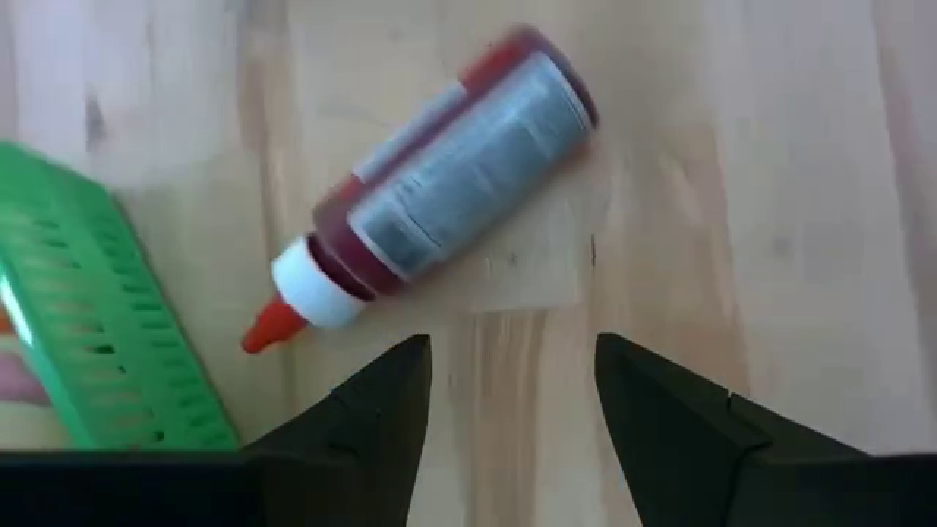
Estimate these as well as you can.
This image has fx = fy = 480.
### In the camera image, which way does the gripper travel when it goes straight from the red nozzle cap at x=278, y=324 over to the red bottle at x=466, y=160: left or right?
right

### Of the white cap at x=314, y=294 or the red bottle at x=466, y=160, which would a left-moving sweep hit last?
the white cap

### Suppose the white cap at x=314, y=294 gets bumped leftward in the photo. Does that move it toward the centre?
no

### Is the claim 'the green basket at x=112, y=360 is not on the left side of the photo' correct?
no

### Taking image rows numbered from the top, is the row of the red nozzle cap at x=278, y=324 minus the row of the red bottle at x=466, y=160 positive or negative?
positive

